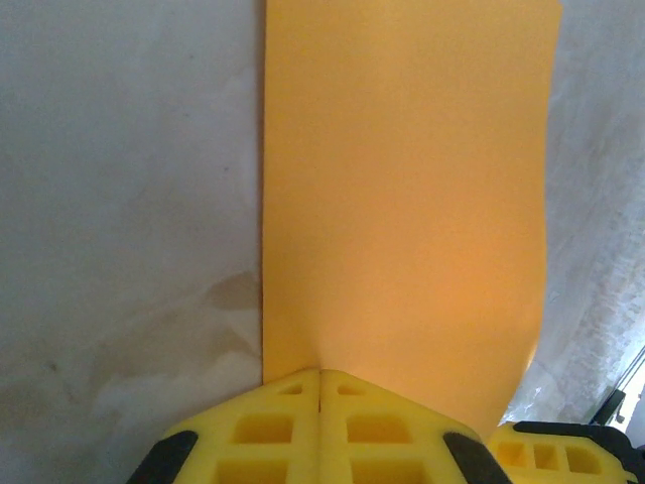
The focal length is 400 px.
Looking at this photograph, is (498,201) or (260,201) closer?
(260,201)

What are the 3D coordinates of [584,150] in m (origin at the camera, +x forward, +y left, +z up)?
(0.159, -0.109, 0.038)

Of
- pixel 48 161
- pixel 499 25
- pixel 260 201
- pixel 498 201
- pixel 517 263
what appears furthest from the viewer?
pixel 517 263

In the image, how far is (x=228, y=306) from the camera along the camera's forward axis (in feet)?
0.235

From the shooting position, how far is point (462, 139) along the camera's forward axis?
10.1cm

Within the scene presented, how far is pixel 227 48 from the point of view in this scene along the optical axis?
2.26 inches

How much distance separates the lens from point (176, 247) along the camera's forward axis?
0.203 ft

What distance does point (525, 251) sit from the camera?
0.149 meters

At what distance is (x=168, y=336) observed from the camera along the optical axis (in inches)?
2.59

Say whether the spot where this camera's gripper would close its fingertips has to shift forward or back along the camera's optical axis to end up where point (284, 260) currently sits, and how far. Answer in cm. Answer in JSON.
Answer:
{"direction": "back", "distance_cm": 1.8}

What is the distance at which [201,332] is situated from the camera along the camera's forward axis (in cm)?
7.0

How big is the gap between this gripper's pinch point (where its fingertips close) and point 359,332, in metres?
0.017

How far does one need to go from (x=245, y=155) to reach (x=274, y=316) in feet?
0.105

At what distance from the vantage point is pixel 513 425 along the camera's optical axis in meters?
0.165

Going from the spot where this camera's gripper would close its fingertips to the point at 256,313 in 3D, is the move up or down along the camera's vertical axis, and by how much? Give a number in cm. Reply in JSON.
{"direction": "up", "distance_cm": 2.1}

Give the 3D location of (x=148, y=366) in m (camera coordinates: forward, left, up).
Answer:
(0.065, 0.028, -0.020)

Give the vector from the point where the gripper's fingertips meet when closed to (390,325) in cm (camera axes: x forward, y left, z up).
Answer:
(1.2, -1.9, 1.3)

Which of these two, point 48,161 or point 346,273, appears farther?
point 346,273

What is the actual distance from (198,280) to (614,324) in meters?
0.368

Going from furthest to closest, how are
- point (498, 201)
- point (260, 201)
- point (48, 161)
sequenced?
point (498, 201) > point (260, 201) > point (48, 161)

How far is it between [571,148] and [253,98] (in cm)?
13.9

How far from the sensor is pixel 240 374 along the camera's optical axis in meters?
0.078

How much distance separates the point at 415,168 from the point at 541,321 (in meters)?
0.139

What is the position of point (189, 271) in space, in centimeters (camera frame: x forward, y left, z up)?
(6.5, 2.1, -0.4)

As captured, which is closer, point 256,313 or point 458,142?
point 256,313

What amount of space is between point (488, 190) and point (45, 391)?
115mm
